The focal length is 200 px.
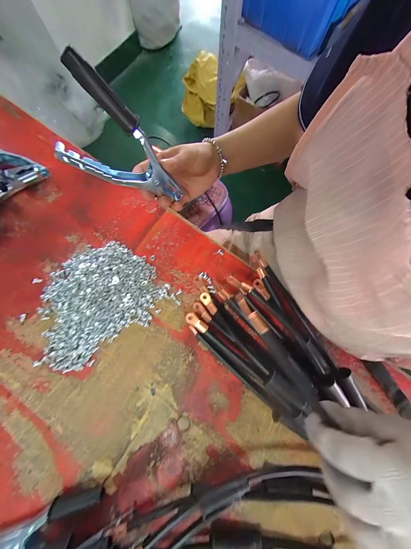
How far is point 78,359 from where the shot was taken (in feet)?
0.96

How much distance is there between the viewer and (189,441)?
27.7 cm

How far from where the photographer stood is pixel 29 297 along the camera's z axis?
1.031 ft

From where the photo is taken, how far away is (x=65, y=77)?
1.27 metres

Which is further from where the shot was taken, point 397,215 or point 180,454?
point 180,454

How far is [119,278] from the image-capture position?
31.2 cm

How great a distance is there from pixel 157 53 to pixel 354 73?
2.29 meters

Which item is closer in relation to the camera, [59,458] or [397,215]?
[397,215]

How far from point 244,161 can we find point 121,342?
354mm

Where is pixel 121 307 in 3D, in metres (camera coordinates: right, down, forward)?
(-0.130, 0.051, 0.303)

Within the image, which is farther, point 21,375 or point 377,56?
point 21,375

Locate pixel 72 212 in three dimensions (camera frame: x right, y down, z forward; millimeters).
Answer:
(-238, -111, 354)

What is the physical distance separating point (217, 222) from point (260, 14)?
772 millimetres

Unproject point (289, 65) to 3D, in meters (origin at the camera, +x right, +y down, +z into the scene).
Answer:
(0.439, -1.095, 1.031)

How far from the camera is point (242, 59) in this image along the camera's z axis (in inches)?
36.24

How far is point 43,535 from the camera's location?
0.25m

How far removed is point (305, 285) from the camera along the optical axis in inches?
9.56

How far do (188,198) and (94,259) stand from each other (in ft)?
0.59

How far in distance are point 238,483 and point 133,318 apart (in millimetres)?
247

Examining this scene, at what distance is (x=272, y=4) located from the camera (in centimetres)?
66.8

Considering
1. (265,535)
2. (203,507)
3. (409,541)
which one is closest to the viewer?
(409,541)

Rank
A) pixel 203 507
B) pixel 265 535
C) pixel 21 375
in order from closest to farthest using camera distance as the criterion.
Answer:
pixel 203 507 < pixel 265 535 < pixel 21 375

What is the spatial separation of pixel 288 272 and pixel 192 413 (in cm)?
24.5
